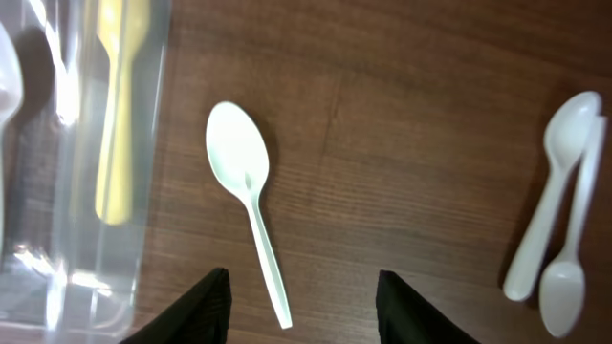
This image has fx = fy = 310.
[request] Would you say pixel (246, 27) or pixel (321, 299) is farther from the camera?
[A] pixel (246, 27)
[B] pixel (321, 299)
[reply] [B]
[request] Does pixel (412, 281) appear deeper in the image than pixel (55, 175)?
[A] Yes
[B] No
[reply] [A]
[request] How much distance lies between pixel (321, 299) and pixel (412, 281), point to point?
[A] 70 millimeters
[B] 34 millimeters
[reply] [A]
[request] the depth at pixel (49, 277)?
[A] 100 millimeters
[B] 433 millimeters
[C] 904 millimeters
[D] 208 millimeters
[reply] [D]
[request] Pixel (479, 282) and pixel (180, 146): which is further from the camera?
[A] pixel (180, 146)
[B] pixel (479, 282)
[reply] [B]
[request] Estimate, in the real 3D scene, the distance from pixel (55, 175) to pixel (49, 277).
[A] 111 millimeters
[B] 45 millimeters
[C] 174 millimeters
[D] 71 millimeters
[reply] [D]
